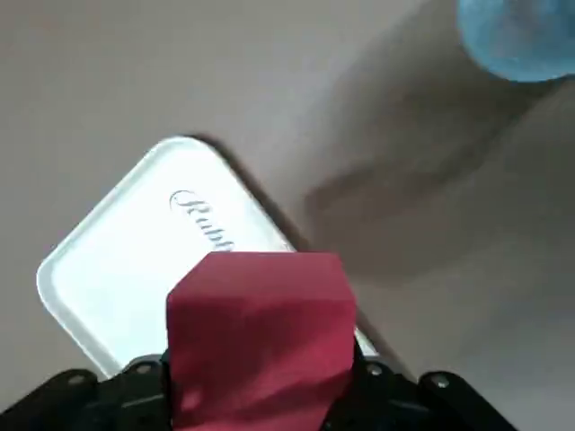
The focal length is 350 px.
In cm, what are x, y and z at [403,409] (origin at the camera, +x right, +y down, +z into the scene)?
(3.2, 5.2, 9.5)

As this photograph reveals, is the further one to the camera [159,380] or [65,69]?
[65,69]

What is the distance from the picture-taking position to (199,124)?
0.227m

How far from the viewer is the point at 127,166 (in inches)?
9.77

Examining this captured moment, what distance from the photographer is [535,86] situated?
18.1cm

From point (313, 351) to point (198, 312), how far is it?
3.7cm

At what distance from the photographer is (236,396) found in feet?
0.358

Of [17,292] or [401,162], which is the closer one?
[401,162]

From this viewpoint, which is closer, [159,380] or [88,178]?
[159,380]

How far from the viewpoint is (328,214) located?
8.91 inches

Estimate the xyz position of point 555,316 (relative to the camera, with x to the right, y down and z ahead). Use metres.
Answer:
(0.164, 0.059, 0.213)

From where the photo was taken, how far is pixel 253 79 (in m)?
0.211

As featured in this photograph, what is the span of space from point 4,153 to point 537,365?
0.414 m

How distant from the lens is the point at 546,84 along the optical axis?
17.9 cm

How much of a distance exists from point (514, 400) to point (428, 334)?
7.4 cm

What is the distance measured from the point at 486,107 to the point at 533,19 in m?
0.044

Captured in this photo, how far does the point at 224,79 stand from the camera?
0.706 feet

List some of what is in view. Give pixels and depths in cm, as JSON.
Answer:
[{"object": "squared block", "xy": [260, 341], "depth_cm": 10.5}]
